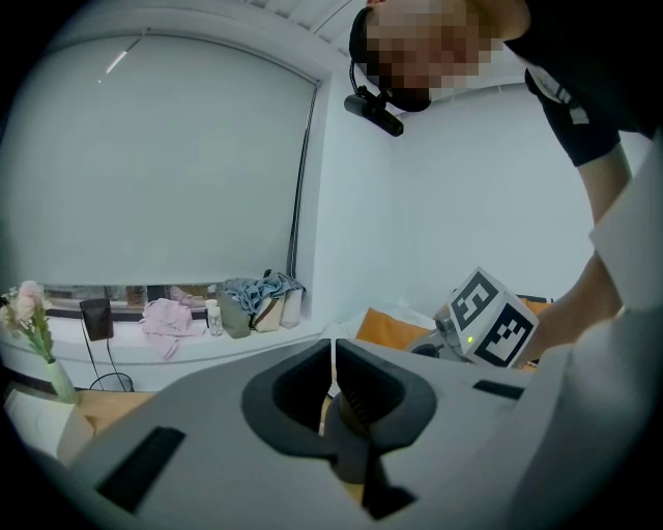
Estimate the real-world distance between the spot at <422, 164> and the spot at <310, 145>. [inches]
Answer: approximately 46.3 in
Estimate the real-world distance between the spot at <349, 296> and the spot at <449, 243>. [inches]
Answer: approximately 39.7 in
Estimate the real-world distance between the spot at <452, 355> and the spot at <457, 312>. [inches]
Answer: approximately 2.0 in
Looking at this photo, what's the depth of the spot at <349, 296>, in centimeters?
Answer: approximately 121.7 cm
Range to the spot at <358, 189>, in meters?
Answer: approximately 1.189 m
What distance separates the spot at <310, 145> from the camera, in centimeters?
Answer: approximately 107.1 cm
